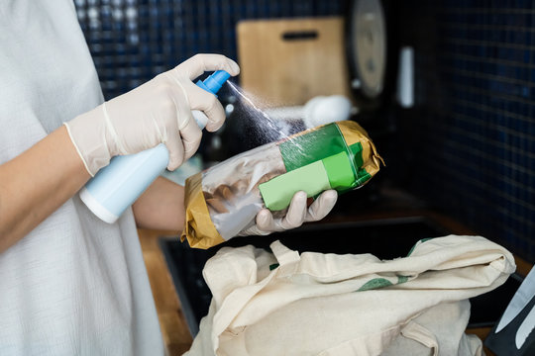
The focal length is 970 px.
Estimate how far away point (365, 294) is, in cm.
101.4
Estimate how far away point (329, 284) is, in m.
1.027
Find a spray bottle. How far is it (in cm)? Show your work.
Position in the image: (136, 169)
Edge pixels: (92, 211), (229, 76)
Size in the image = sqrt((229 - 92)^2 + (211 - 76)^2) = 192 px
Actual size: about 20.4 cm
Distance = focal length * actual size / size in the image = 970 * 20.4 / 192 = 103.1 cm
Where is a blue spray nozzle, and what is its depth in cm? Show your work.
Position in the image: (214, 81)
Edge pixels: (202, 88), (229, 74)
Size in the image = sqrt((229 - 202)^2 + (88 - 74)^2) = 30 px
Actual size: about 3.3 cm
Distance = focal length * actual size / size in the image = 970 * 3.3 / 30 = 106.7 cm
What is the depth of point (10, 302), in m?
1.034
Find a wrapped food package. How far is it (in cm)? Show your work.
Position in the image: (274, 180)
Edge pixels: (185, 218), (370, 140)
Size in the image = sqrt((370 - 185)^2 + (218 - 140)^2) = 201 px
Actual size: about 22.2 cm
Distance = focal length * actual size / size in the image = 970 * 22.2 / 201 = 107.1 cm
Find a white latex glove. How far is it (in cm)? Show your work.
Position in the image: (152, 116)
Edge pixels: (78, 151), (239, 70)
Size in the image = sqrt((239 - 78)^2 + (151 - 70)^2) = 180 px
Actual size: about 18.7 cm
Distance = focal length * actual size / size in the image = 970 * 18.7 / 180 = 100.8 cm
